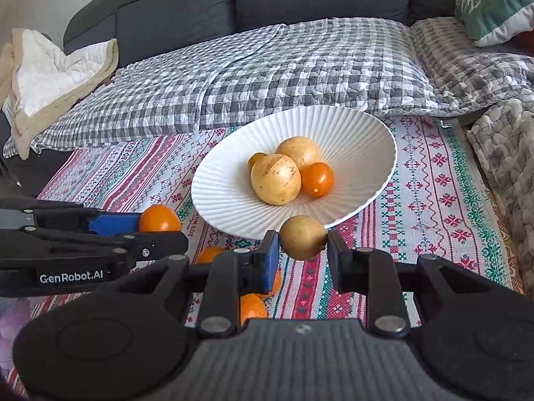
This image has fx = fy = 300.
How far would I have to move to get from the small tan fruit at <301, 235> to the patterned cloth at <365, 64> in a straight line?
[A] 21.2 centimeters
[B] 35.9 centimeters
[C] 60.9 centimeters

B

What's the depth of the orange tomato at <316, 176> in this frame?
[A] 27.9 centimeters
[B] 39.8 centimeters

A

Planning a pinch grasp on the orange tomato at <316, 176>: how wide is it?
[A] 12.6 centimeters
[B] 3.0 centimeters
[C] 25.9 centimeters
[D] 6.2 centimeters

B

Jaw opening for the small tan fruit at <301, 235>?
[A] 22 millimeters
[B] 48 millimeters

A

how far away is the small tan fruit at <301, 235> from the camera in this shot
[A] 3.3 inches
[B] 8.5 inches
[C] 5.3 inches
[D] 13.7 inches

C

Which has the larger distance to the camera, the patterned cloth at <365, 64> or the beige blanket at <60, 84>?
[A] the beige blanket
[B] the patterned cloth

A

